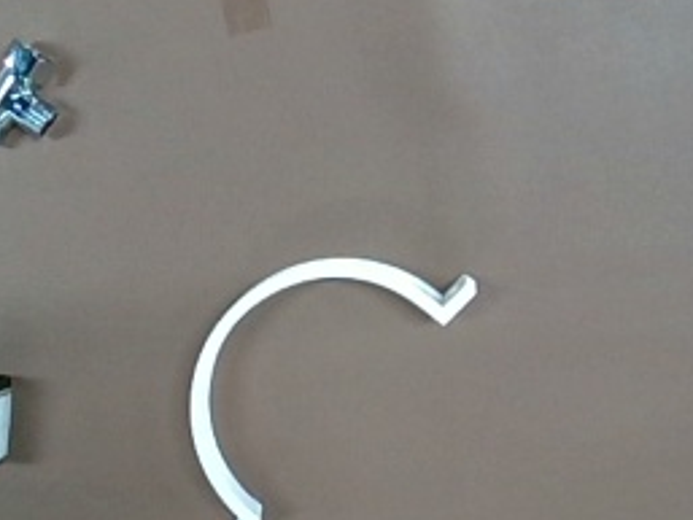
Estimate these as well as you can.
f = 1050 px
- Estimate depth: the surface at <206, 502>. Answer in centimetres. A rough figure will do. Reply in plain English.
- The estimated depth of the surface at <206, 502> from the camera is 59cm.
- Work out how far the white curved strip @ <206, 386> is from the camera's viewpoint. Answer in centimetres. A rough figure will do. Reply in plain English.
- The range from the camera to the white curved strip @ <206, 386> is 57cm.
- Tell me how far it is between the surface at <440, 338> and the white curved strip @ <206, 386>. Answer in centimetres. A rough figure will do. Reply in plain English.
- The vector from the surface at <440, 338> to the white curved strip @ <206, 386> has a length of 13cm.
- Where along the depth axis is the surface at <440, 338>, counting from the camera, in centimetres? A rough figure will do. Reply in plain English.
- From the viewpoint of this photo, the surface at <440, 338> is 58cm away.
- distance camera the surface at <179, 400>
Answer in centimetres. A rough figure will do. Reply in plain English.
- The surface at <179, 400> is at a depth of 58cm.
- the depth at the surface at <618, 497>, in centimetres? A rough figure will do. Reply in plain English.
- Measured from the camera, the surface at <618, 497> is 59cm away.
